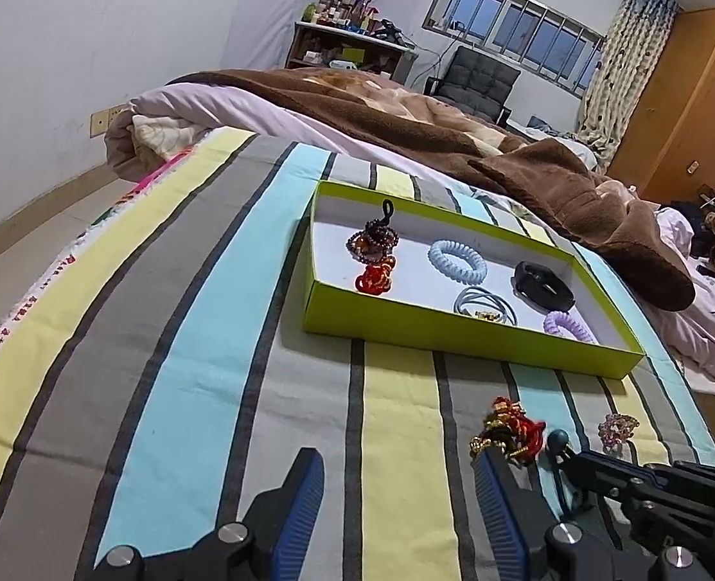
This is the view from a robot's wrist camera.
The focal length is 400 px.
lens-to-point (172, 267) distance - 23.3 centimetres
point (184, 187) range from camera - 31.8 centimetres
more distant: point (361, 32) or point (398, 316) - point (361, 32)
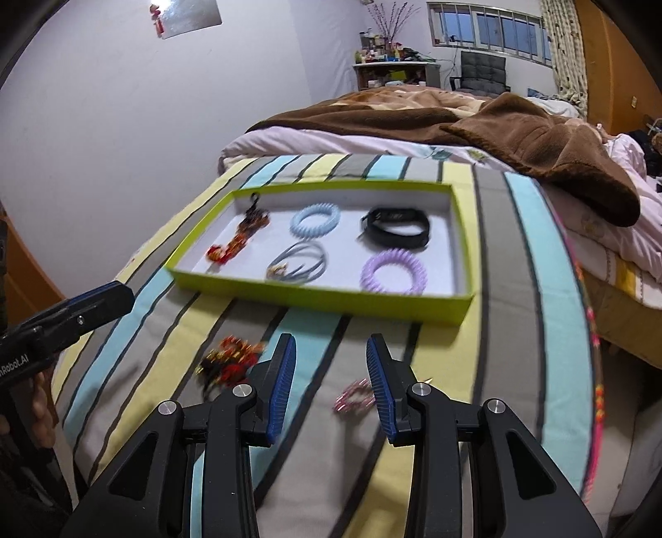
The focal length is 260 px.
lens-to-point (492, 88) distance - 137.9 centimetres
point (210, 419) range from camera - 6.1 centimetres
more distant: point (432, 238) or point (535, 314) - point (432, 238)
